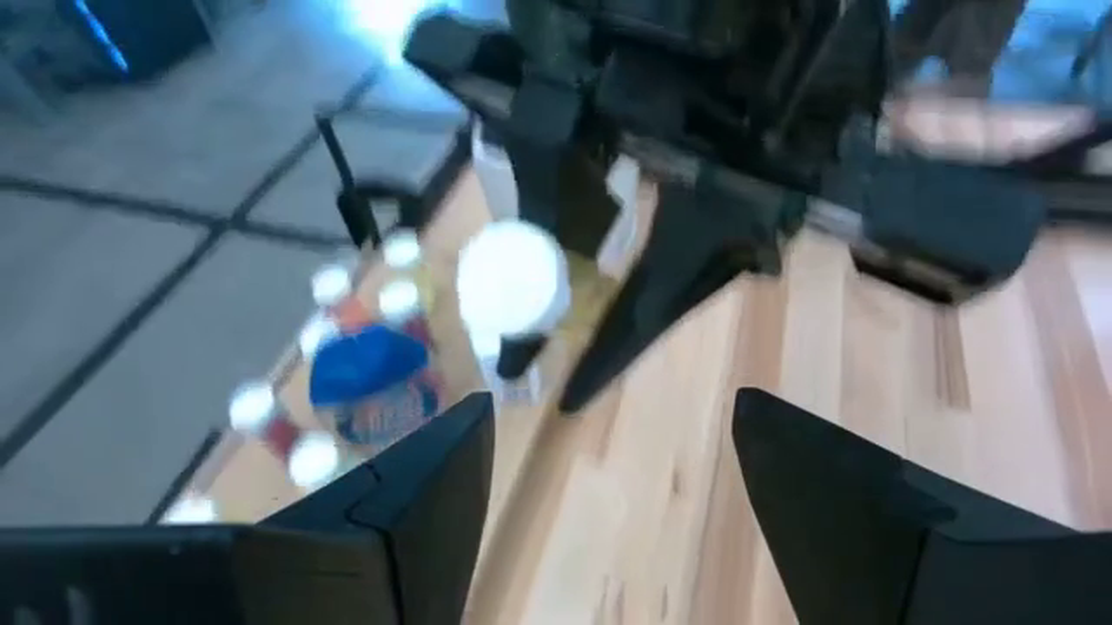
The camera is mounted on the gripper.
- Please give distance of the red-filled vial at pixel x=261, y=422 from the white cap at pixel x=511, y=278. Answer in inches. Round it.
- 9 inches
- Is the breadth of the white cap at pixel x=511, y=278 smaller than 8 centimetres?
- yes
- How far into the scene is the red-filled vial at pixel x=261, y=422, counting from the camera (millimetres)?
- 332 millimetres
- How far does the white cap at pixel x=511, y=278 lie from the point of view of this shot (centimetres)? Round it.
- 17 centimetres
